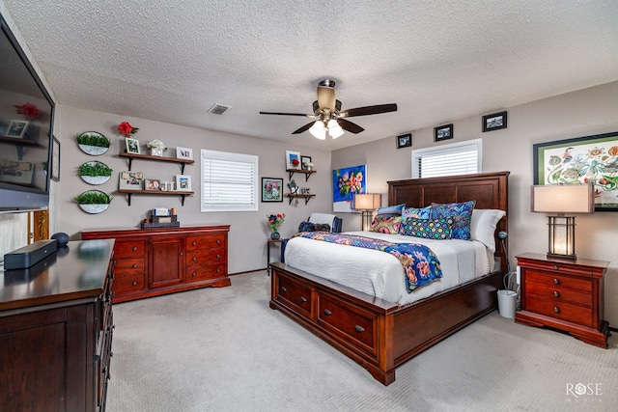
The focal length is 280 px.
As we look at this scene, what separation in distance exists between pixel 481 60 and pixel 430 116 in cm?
149

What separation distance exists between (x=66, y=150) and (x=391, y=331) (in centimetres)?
433

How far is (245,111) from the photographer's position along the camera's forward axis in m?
3.71

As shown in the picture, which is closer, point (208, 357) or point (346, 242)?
point (208, 357)

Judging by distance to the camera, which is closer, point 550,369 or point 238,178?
point 550,369

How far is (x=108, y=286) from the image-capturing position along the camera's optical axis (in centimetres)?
169

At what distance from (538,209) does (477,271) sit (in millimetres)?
872

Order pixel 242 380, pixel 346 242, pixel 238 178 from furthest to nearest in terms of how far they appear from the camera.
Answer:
pixel 238 178
pixel 346 242
pixel 242 380

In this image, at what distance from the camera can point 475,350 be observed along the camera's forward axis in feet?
7.83

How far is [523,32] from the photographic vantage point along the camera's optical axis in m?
2.04

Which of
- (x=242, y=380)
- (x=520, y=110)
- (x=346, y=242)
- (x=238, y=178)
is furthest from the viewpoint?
(x=238, y=178)

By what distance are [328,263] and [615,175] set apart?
3.01m

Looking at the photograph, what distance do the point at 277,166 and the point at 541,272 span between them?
4.22 meters

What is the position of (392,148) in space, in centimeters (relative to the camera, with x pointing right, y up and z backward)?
(149, 104, -499)

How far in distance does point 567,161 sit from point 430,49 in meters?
2.18

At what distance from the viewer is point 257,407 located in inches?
68.6

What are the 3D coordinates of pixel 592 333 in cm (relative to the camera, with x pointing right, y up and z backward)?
(253, -114, -249)

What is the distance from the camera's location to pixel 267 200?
5316 millimetres

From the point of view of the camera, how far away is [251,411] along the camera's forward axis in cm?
171

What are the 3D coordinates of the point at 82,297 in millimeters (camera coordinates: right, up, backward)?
(-779, -315, -958)

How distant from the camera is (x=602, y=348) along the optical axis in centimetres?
242

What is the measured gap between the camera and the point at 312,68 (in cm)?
258

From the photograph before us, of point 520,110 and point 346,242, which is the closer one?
point 346,242
